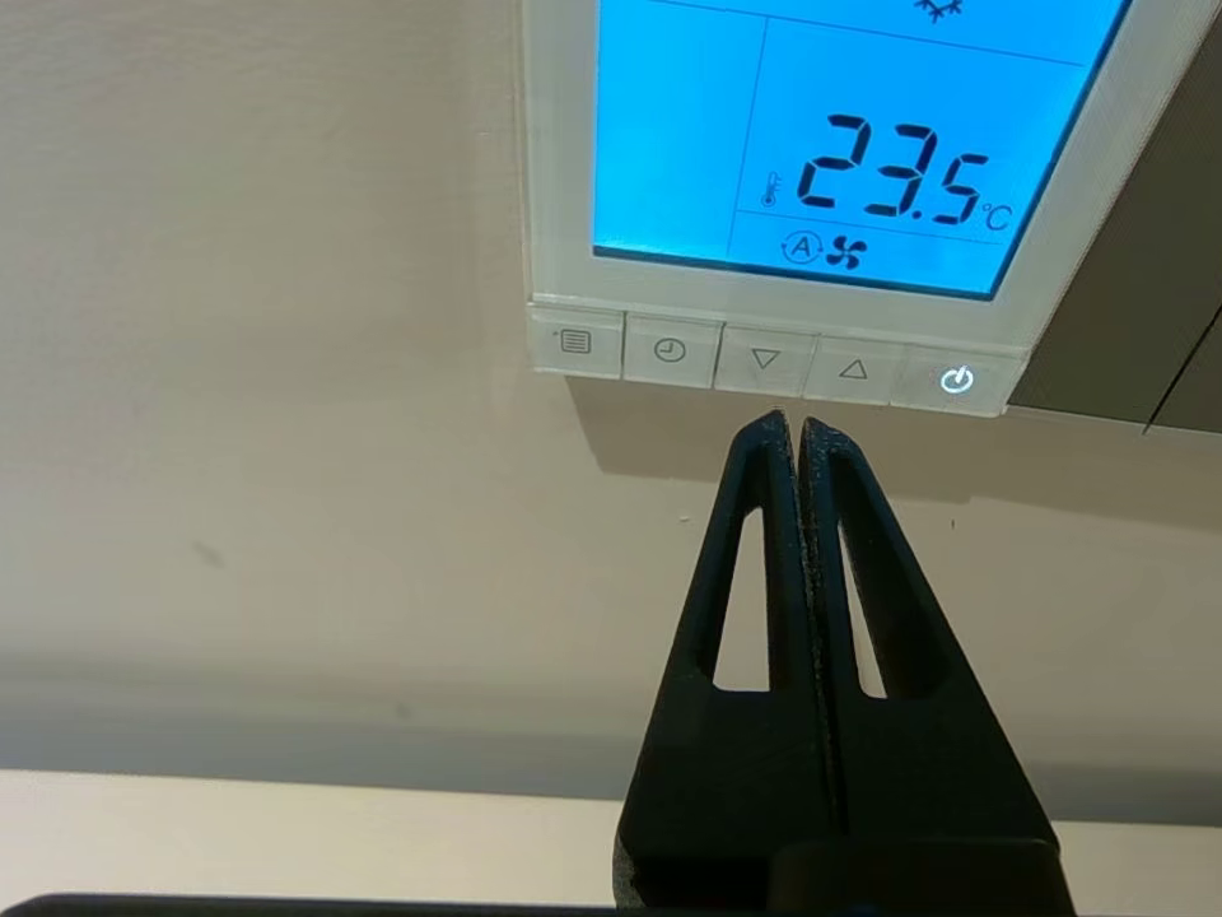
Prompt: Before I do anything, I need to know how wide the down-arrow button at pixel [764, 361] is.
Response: 1.6 cm.

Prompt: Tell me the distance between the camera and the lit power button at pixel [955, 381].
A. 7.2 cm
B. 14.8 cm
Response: B.

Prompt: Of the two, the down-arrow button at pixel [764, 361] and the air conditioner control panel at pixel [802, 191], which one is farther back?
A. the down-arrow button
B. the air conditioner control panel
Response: A.

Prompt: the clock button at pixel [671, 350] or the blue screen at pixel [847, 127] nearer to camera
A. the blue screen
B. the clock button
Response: A.

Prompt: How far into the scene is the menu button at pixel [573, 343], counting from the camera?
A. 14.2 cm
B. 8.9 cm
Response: A.

